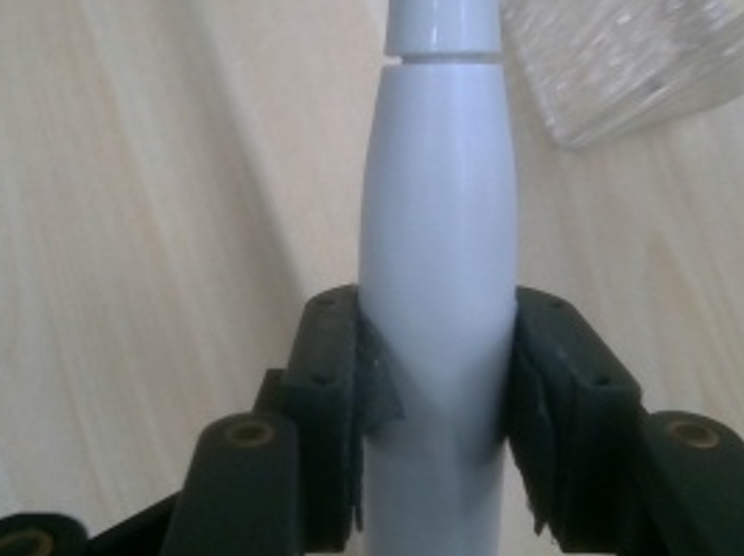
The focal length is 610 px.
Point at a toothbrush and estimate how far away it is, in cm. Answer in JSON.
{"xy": [440, 180], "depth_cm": 8.3}
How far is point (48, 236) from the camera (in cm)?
16.9
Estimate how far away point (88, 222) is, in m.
0.171
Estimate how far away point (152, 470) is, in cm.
16.8
